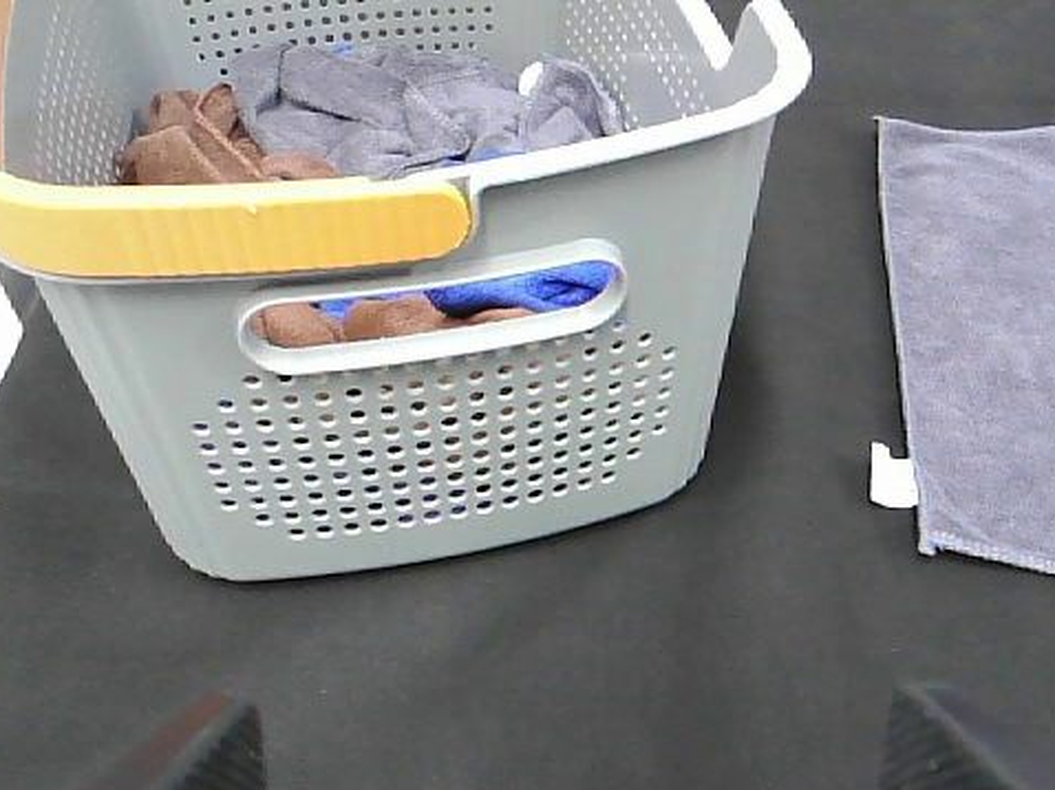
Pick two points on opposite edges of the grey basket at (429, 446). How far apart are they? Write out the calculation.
True size: about 22.3 cm
Edges: (43, 290), (736, 290)
Apparent size = 736 - 43 = 693 px
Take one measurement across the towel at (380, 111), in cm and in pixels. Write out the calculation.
True size: about 18.8 cm
Edges: (241, 111), (619, 111)
Apparent size = 619 - 241 = 378 px
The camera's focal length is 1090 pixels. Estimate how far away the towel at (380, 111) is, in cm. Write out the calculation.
Distance = focal length * true size / apparent size = 1090 * 18.8 / 378 = 54.2 cm
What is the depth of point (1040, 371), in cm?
53.1
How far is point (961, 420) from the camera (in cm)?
50.8
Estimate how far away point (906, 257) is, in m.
0.591
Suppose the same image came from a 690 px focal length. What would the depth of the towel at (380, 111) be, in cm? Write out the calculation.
Distance = focal length * true size / apparent size = 690 * 18.8 / 378 = 34.3 cm
